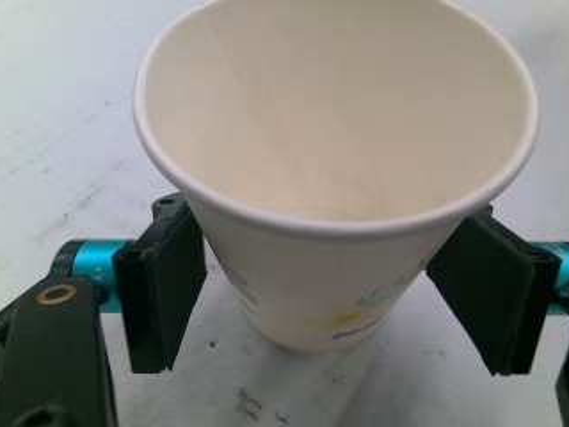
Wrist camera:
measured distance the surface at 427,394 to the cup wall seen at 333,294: 0.072 m
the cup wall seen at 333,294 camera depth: 0.061 m
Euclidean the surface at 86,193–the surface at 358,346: 0.120 m
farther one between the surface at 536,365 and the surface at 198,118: the surface at 536,365
